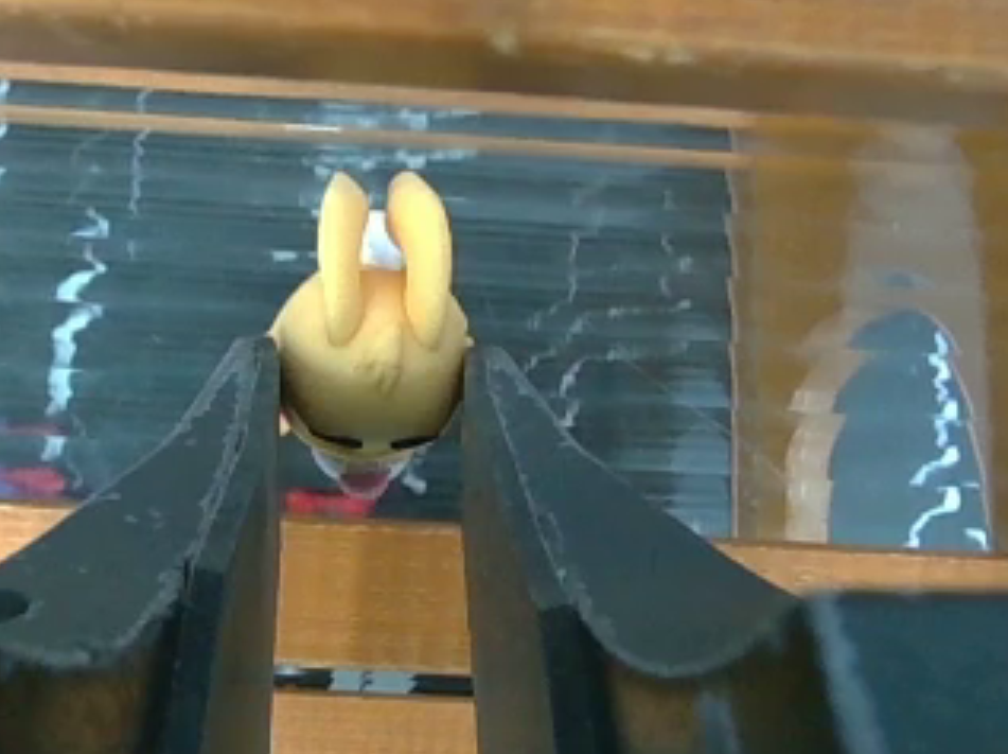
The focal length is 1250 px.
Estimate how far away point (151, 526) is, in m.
0.090
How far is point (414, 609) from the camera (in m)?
0.173
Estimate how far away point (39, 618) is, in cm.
7.2
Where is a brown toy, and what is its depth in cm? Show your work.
Location: (370, 338)
Edge pixels: (346, 178), (390, 473)
Apparent span = sqrt((390 - 346)^2 + (473 - 178)^2) = 298 px
Real span ≈ 3.5 cm
Depth = focal length * real span / apparent span = 1250 * 3.5 / 298 = 14.7 cm
